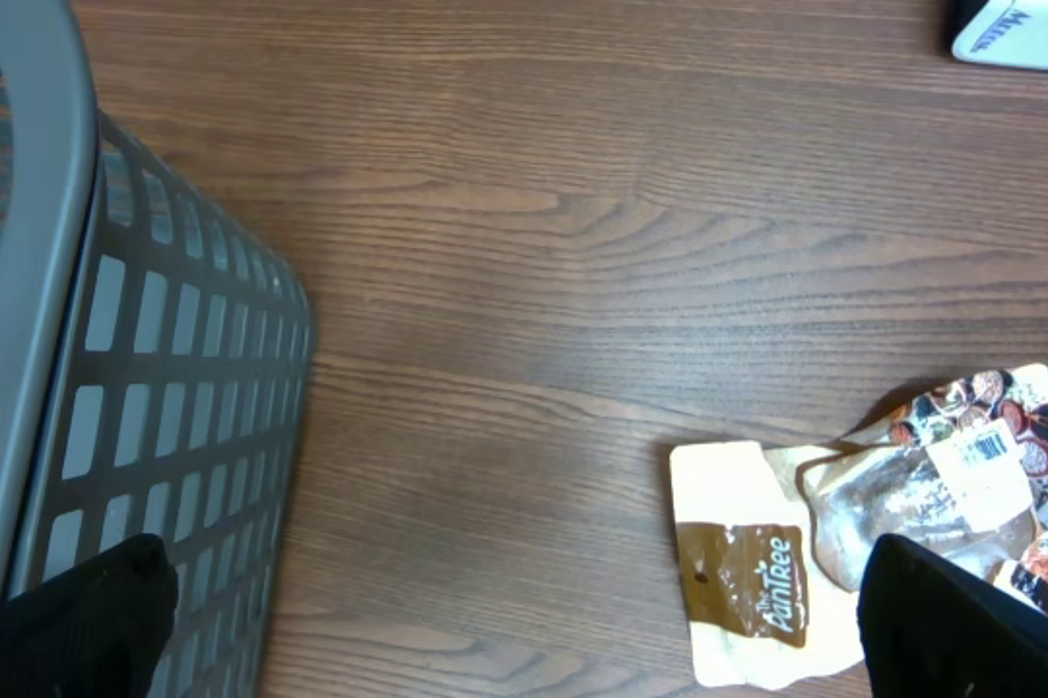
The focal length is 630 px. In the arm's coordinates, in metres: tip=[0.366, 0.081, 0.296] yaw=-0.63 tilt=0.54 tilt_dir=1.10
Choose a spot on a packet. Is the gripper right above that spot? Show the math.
Packet: pixel (942, 477)
Going straight down, the gripper lands at: (529, 442)
Gap right in the picture ≈ 0.220 m
Gap up in the picture ≈ -0.014 m
Picture right, in the arm's axes = (cos(yaw), sin(yaw)) = (cos(-0.63), sin(-0.63)) = (0.808, -0.589)
Picture up, in the arm's axes = (-sin(yaw), cos(yaw)) = (0.589, 0.808)
Move = gap right × picture right + gap up × picture up = 0.220 × (0.808, -0.589) + (-0.014) × (0.589, 0.808) = (0.170, -0.141) m
Target = tip + move = (0.366, 0.081) + (0.170, -0.141) = (0.536, -0.060) m
Distance to move = √(0.170² + (-0.141)²) = 0.221 m
Lined up (within 0.02 m)? 0.221 ≥ 0.02, so no
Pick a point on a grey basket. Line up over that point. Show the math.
Grey basket: pixel (88, 330)
Going straight down, the gripper lands at: (529, 442)
Gap right in the picture ≈ -0.110 m
Gap up in the picture ≈ 0.042 m
Picture right, in the arm's axes = (cos(yaw), sin(yaw)) = (cos(-0.63), sin(-0.63)) = (0.808, -0.589)
Picture up, in the arm's axes = (-sin(yaw), cos(yaw)) = (0.589, 0.808)
Move = gap right × picture right + gap up × picture up = -0.110 × (0.808, -0.589) + 0.042 × (0.589, 0.808) = (-0.064, 0.099) m
Target = tip + move = (0.366, 0.081) + (-0.064, 0.099) = (0.302, 0.180) m
Distance to move = √((-0.064)² + 0.099²) = 0.118 m
Lined up before the move (within 0.02 m)? 0.118 ≥ 0.02, so no
